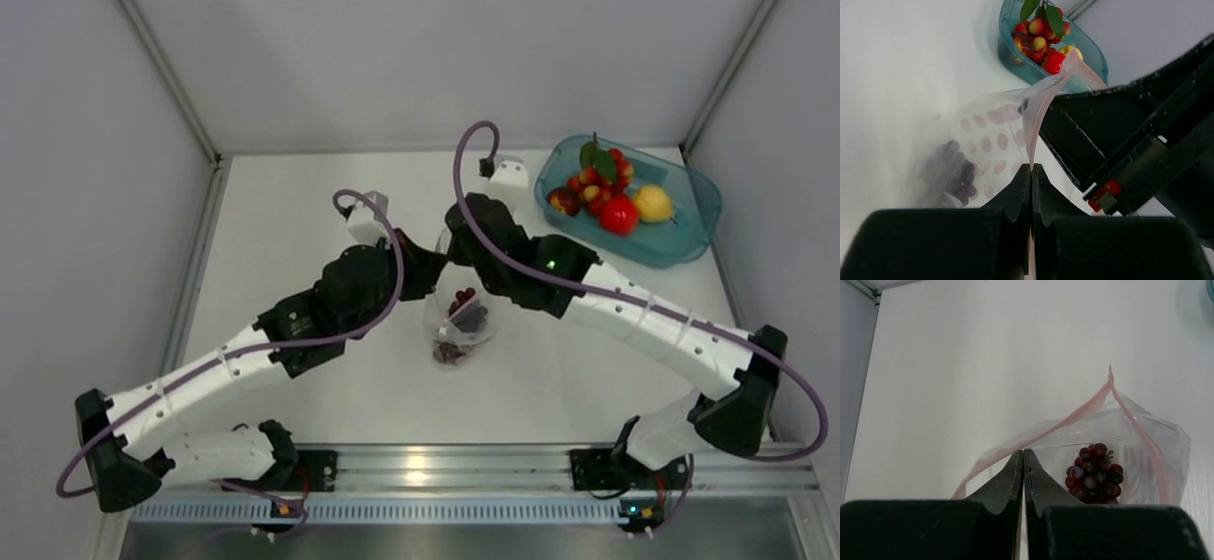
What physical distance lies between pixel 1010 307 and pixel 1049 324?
0.334 ft

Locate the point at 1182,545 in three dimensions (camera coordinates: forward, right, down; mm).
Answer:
(30, 20, 16)

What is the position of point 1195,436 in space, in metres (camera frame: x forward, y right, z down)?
(0.359, 0.251, 0.024)

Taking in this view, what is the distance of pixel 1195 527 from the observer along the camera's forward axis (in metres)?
0.03

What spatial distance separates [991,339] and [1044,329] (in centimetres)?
11.8

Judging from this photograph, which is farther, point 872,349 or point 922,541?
point 872,349

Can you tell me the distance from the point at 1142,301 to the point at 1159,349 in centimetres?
9.8

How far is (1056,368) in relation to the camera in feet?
1.49

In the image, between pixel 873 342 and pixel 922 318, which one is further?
pixel 873 342

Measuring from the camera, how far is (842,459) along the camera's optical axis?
0.61 m

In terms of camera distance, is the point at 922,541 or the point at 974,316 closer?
the point at 922,541

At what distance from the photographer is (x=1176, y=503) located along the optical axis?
34.8 centimetres

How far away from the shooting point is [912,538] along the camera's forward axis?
0.101 ft

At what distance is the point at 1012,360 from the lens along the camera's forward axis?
0.49 m

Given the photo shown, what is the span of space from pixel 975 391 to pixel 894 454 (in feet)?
0.78

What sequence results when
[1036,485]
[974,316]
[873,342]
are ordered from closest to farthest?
[1036,485] < [974,316] < [873,342]

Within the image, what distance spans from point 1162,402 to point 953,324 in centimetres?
46.6

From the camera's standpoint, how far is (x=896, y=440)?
54.8cm

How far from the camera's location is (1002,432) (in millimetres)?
465

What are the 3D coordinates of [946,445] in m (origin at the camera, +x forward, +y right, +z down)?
(0.501, -0.164, 0.051)

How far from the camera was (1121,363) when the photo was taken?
1.369ft

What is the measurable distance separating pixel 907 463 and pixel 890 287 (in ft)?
1.61

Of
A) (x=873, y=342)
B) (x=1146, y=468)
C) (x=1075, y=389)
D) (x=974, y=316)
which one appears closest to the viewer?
(x=1146, y=468)
